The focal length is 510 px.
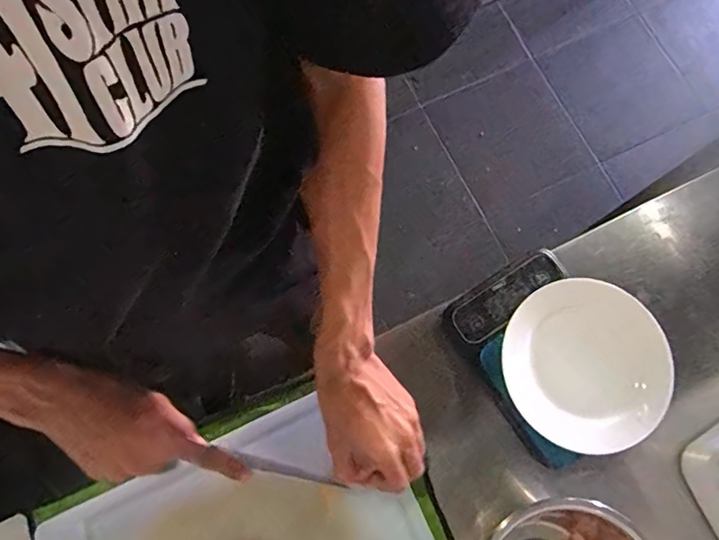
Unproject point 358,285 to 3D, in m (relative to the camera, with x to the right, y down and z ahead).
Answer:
(-0.001, 0.013, 0.432)

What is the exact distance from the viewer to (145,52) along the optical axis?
18.3 centimetres

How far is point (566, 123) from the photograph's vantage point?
65.51 inches

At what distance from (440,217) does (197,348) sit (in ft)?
3.873

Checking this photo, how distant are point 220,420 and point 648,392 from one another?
1.420 feet

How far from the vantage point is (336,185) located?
1.287ft

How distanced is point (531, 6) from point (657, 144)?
657mm

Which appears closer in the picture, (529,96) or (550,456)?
(550,456)

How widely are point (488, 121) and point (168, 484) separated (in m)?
1.556

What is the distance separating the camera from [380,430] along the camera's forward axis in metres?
0.439

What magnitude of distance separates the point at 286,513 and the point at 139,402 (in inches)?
7.03

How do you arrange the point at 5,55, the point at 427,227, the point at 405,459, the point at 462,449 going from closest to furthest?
the point at 5,55 < the point at 405,459 < the point at 462,449 < the point at 427,227

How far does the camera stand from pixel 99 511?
492mm

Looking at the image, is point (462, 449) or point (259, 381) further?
point (462, 449)

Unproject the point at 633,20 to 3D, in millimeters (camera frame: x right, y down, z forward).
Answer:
(932, -847, 1740)

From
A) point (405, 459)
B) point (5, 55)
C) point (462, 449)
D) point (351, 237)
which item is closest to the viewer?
point (5, 55)

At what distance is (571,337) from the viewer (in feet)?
1.735

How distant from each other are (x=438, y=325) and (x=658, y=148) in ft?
4.444

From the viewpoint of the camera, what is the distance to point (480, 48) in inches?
68.40

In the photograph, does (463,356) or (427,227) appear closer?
(463,356)

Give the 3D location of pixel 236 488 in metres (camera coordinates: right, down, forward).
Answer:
(-0.120, 0.213, 0.500)

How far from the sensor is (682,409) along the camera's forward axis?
588mm

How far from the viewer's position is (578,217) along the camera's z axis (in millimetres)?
1605
